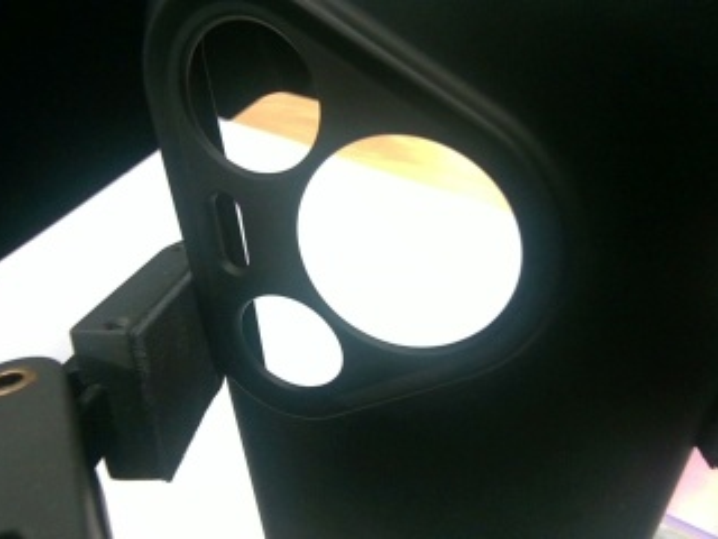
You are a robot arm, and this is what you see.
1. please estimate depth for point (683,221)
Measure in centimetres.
6.2 cm.
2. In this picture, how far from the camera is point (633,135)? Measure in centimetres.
5.9 cm.
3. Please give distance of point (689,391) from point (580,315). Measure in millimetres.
21 mm.
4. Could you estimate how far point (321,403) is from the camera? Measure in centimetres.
8.6 cm.
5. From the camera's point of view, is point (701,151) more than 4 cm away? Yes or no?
Yes.
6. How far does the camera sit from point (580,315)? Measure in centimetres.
7.0 cm.
